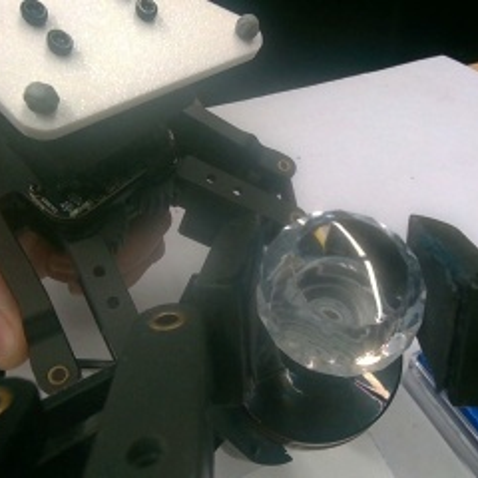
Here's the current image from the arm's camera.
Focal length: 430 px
how wide the faceted crystal knob is (millimeters)? Say it as you would aloud.

thirty-three millimetres

What's the z-distance of the faceted crystal knob from the camera (millimeters)? Say it as you would aloud.

eighty-nine millimetres

